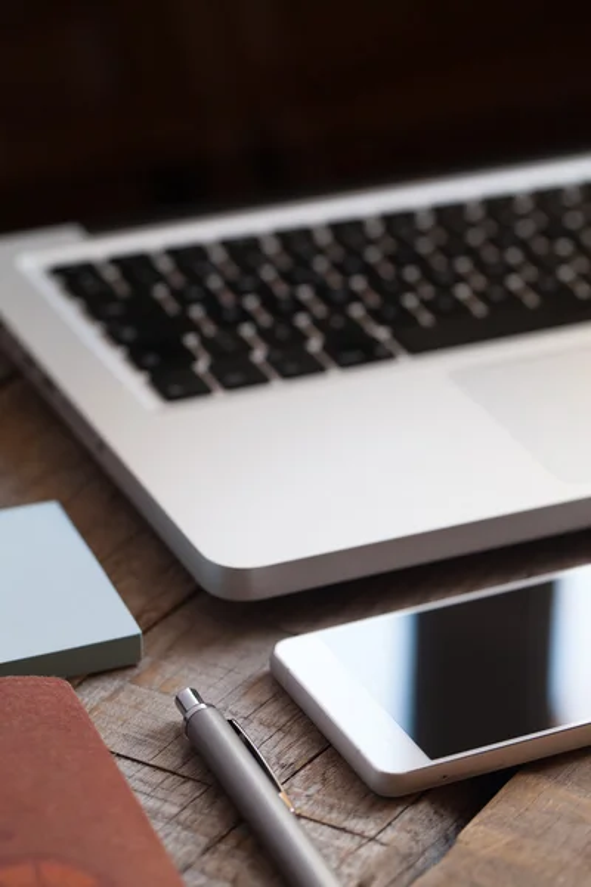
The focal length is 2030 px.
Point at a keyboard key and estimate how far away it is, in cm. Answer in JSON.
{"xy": [148, 330], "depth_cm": 64.2}
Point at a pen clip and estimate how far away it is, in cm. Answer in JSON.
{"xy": [260, 762], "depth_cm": 49.2}
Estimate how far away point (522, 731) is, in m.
0.491
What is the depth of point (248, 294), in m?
0.674
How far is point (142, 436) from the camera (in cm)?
59.2
